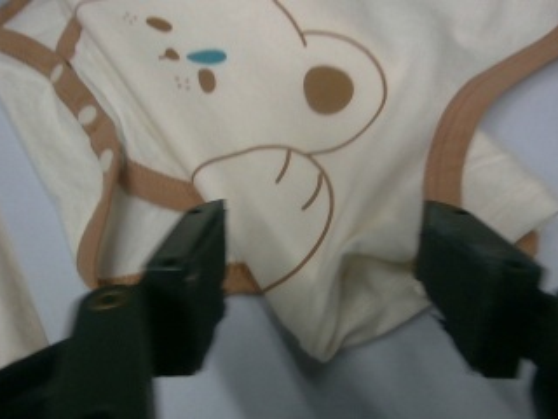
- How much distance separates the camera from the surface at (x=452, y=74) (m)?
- 0.156 m.
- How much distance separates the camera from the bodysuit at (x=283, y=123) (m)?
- 0.154 m.
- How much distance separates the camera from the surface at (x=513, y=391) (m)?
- 0.105 m.
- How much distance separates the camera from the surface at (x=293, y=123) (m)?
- 0.153 m.
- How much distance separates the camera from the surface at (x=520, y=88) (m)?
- 0.150 m.
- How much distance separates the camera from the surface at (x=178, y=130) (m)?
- 0.157 m.
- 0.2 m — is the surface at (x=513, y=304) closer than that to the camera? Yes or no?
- Yes.
